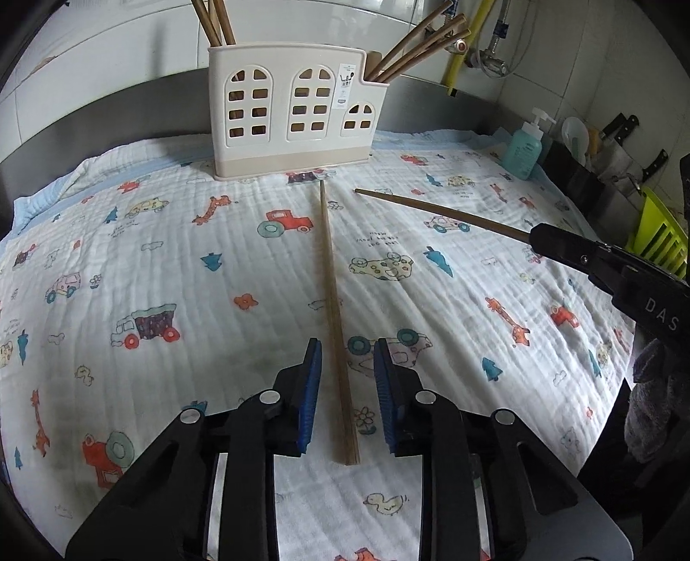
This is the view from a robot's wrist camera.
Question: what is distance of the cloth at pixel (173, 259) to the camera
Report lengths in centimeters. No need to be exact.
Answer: 17 cm

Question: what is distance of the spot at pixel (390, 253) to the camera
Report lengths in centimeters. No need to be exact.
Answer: 21 cm

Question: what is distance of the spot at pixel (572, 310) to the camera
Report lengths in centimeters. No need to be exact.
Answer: 21 cm

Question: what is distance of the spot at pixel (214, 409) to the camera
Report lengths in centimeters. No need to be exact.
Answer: 11 cm

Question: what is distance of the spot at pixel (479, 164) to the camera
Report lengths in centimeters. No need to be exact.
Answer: 41 cm

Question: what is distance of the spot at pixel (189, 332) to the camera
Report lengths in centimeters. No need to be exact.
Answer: 14 cm

